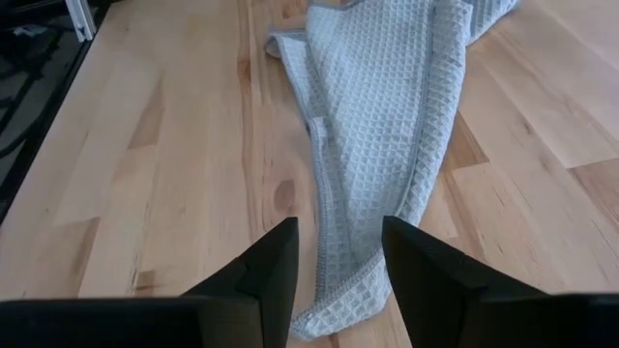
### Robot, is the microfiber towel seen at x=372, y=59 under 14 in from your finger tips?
yes

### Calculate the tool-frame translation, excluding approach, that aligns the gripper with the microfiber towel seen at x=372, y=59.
right 1.6 in; up 2.2 in

